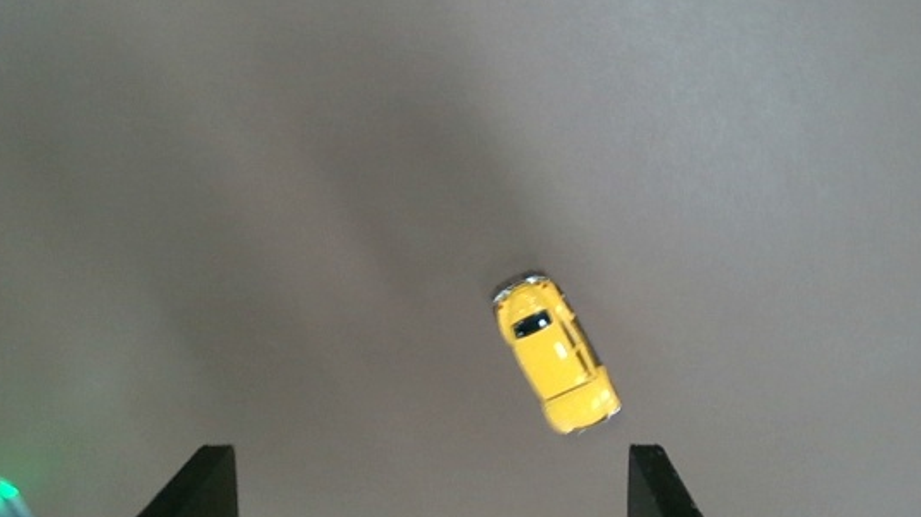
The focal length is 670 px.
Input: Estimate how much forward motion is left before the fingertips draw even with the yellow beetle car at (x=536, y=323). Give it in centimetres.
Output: 24.9 centimetres.
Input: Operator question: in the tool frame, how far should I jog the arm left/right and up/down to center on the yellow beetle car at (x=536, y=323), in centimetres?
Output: It's 4.8 centimetres right and 3.3 centimetres down.
